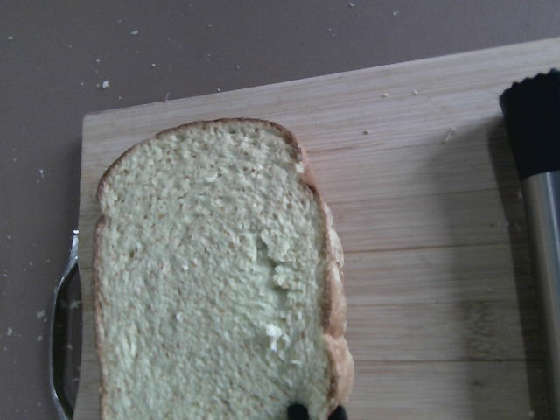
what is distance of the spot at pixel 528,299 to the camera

16 cm

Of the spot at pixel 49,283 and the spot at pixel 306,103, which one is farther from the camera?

the spot at pixel 49,283

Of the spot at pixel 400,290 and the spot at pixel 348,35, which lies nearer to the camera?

the spot at pixel 400,290

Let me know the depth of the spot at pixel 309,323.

15 cm

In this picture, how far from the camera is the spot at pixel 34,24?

27 cm

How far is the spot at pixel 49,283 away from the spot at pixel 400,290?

19 cm

